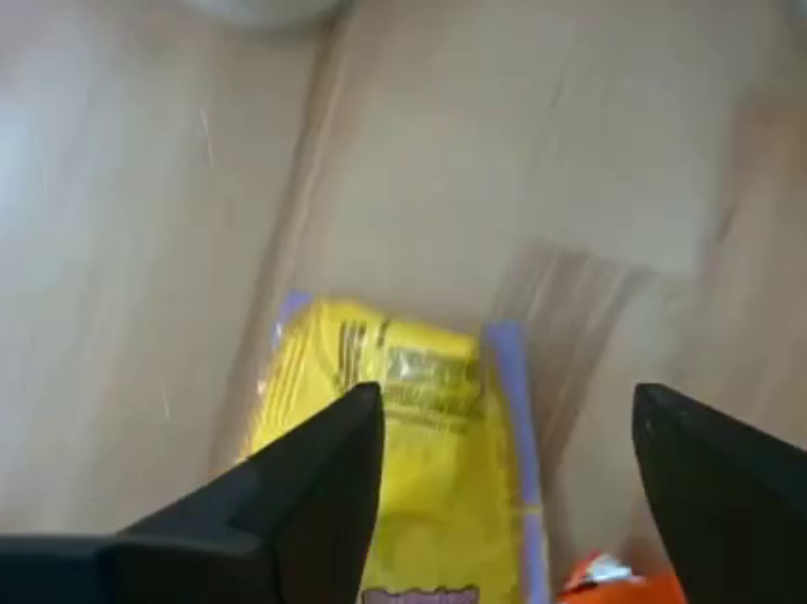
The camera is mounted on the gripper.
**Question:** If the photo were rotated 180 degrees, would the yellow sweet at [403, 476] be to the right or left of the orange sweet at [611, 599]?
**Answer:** right

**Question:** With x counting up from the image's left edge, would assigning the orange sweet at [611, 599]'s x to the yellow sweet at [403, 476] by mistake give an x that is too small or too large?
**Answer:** too large

